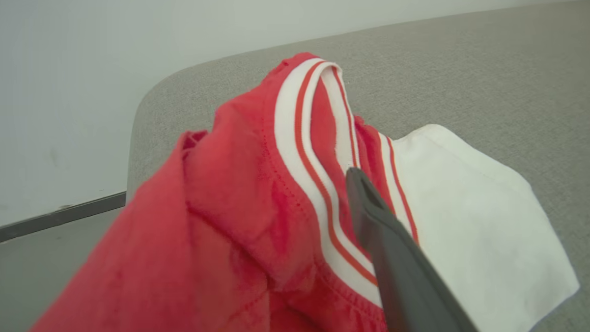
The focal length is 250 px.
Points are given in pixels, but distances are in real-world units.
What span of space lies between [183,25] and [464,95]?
34.8 centimetres

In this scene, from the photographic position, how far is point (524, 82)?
261 millimetres

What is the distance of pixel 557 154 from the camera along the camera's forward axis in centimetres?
20.8

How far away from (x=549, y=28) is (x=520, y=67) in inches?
5.09

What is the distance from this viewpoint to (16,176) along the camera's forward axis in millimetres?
447

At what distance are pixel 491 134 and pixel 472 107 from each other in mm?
35

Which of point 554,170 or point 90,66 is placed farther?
point 90,66

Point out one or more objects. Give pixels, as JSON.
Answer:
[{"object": "shirt", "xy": [242, 210]}]

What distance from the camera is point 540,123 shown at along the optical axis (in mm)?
227

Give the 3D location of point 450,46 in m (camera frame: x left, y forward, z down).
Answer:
(-0.184, 0.303, -0.141)

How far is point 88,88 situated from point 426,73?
46.1 cm

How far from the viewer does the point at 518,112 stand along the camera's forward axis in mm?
236

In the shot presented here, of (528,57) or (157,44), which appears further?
(157,44)

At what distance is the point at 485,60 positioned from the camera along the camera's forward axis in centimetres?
28.5

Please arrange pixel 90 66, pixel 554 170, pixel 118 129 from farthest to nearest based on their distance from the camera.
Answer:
1. pixel 118 129
2. pixel 90 66
3. pixel 554 170

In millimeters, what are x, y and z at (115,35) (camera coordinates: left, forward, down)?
(236, 317, -173)

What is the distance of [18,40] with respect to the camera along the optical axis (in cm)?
28.3

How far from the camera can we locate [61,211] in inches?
21.12
